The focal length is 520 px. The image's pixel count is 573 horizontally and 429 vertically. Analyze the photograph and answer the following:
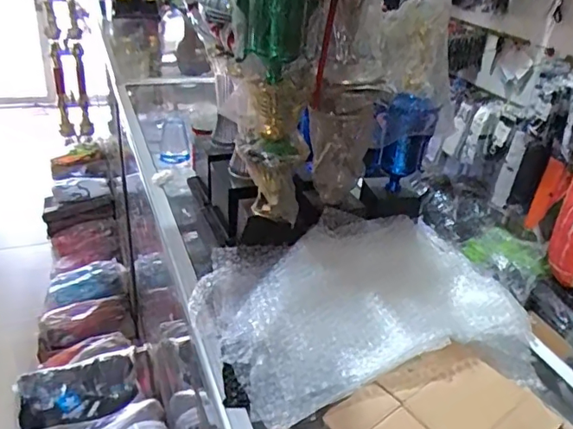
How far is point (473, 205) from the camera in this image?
2627mm

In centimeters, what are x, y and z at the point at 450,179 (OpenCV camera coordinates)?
(86.0, -18.1, 269.2)

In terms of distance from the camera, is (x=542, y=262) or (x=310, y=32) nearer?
(x=310, y=32)

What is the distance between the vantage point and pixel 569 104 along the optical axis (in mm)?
1992

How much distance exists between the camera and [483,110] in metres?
2.47

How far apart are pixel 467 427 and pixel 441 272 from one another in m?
0.28

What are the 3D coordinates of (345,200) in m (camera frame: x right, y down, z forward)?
(0.090, -0.021, 0.797)

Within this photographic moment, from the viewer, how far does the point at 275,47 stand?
0.66 meters

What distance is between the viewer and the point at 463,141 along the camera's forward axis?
253.8 cm

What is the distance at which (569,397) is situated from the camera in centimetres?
176.6

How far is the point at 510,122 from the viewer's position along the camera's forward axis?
2.38 metres

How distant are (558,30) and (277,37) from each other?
2074 mm

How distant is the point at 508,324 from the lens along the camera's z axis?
25.57 inches

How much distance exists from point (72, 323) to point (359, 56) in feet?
5.28

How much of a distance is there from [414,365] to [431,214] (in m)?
2.29

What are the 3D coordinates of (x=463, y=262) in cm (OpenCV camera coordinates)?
(27.6, 7.5, 80.3)

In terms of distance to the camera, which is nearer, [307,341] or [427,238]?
[307,341]

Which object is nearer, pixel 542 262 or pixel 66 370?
pixel 66 370

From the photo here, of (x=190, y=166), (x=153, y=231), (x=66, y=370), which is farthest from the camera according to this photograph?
(x=153, y=231)

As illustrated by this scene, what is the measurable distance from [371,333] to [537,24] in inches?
85.17

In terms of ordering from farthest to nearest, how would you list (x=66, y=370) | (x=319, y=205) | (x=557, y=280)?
1. (x=557, y=280)
2. (x=66, y=370)
3. (x=319, y=205)

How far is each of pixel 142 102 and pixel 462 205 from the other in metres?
1.71

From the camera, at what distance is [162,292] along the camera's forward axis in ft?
6.78
